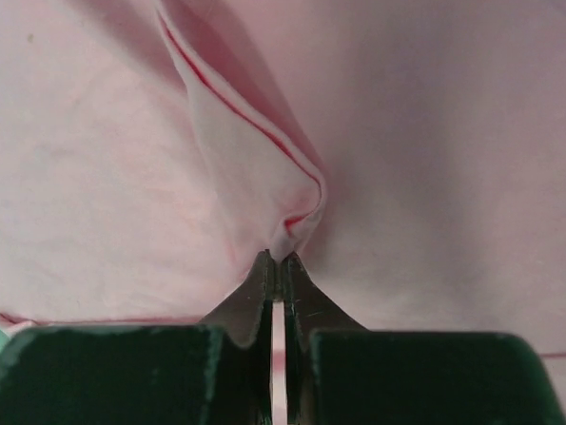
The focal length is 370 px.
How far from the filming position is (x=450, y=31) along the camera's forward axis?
92 millimetres

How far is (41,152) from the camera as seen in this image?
0.740 feet

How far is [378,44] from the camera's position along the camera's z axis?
10.1cm

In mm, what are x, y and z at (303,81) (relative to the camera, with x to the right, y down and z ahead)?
(6, -40, 115)

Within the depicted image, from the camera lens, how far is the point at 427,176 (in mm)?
109

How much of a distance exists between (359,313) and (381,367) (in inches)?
4.78

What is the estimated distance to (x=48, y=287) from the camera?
327 mm

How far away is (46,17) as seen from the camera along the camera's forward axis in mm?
169

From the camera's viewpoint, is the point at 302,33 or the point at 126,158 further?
the point at 126,158

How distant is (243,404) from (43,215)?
0.884 ft

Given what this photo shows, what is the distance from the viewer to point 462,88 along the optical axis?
9.5 centimetres

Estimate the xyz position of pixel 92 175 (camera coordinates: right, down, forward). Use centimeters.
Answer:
(-10.6, -2.1, 20.7)

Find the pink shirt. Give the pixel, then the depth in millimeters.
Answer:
(264, 192), 143 millimeters

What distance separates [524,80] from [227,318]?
0.089 meters

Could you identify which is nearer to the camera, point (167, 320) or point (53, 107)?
point (53, 107)

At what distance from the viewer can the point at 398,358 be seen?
3.2cm

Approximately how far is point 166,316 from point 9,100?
0.159 meters

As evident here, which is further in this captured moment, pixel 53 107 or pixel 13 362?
pixel 53 107
